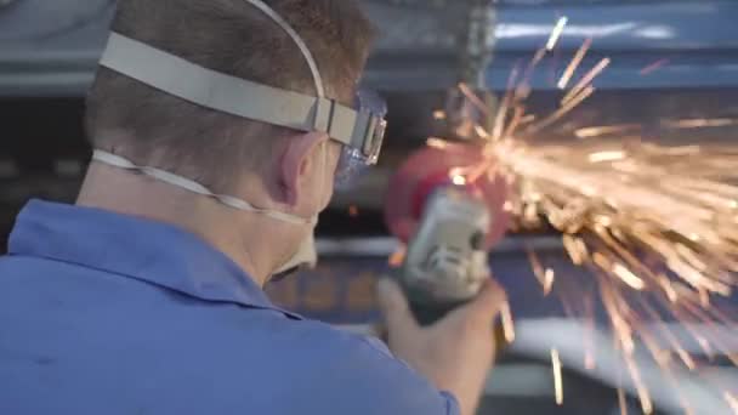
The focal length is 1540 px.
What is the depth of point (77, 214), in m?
1.116
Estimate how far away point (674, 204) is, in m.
1.881
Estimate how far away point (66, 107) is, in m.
1.904
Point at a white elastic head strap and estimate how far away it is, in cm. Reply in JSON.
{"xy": [194, 187], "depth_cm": 112.8}
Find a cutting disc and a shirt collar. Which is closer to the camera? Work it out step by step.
Cutting disc: pixel (437, 176), depth: about 178.5 cm
Shirt collar: pixel (135, 251), depth: about 109.1 cm
Compare the depths: 109.1 < 178.5
Closer to the camera: shirt collar
